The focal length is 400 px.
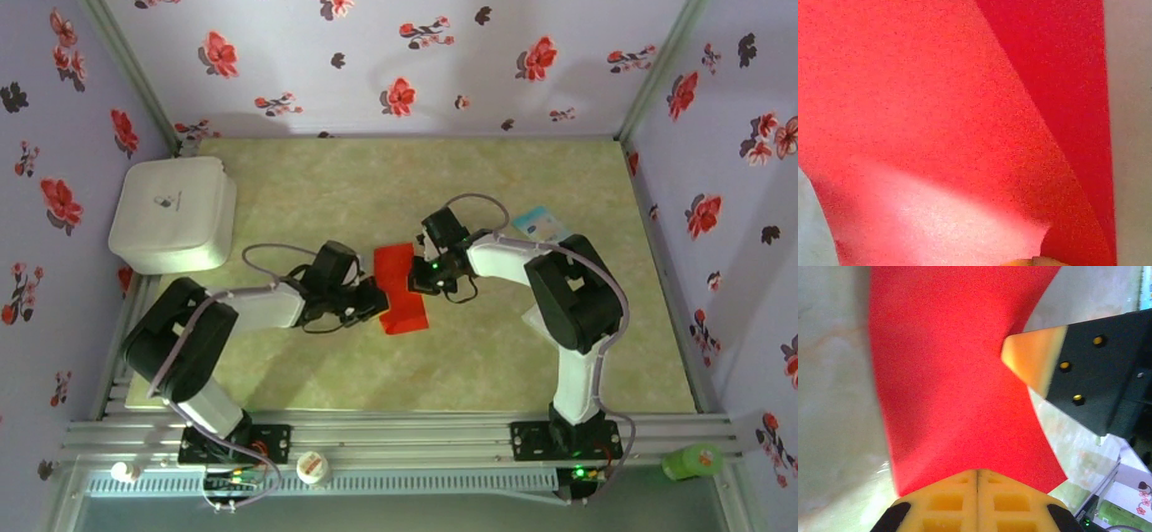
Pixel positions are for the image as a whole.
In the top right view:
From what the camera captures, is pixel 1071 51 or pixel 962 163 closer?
pixel 1071 51

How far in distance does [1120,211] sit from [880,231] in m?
0.076

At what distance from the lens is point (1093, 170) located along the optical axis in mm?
76

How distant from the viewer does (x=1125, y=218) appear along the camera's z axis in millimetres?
76

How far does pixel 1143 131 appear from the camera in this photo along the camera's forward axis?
69 mm

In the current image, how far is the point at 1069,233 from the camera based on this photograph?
84 mm

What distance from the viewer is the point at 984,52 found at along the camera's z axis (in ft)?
0.270

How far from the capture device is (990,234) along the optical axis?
98 millimetres

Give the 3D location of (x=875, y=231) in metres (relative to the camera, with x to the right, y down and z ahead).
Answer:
(-0.030, 0.030, 0.127)

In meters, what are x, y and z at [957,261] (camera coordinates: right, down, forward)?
(-0.005, 0.034, 0.108)

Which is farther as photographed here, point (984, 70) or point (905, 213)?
point (905, 213)

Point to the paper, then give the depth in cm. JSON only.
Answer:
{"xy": [902, 81], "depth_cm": 10.0}

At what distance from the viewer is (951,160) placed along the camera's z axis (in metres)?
0.098

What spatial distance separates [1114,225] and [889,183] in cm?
6.4

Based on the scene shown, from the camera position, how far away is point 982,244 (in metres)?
0.100

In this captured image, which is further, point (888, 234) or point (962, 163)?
point (888, 234)

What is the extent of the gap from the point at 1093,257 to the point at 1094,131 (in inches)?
1.11
